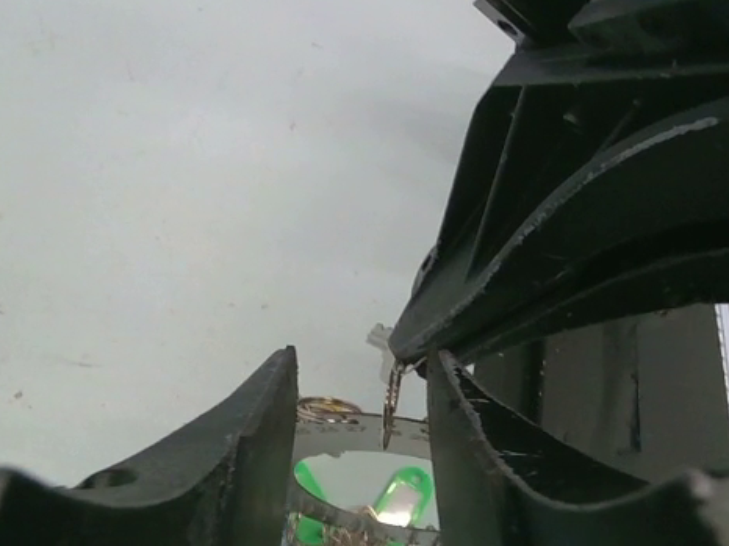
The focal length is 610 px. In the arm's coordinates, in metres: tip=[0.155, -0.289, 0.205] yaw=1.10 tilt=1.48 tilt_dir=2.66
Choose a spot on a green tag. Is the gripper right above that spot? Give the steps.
Green tag: pixel (401, 498)
Spot straight below the gripper: (325, 543)
Error right in the picture ≈ 0.041 m
Error up in the picture ≈ 0.024 m
Picture right, in the arm's axes = (cos(yaw), sin(yaw)) = (cos(1.10), sin(1.10)) = (0.454, 0.891)
Picture up, in the arm's axes = (-sin(yaw), cos(yaw)) = (-0.891, 0.454)
Move = error right × picture right + error up × picture up = 0.041 × (0.454, 0.891) + 0.024 × (-0.891, 0.454) = (-0.003, 0.047) m
New position = tip + move = (0.155, -0.289) + (-0.003, 0.047) = (0.152, -0.242) m
Length of the move = √((-0.003)² + 0.047²) = 0.047 m
Lined up (within 0.02 m)? 0.047 ≥ 0.02, so no
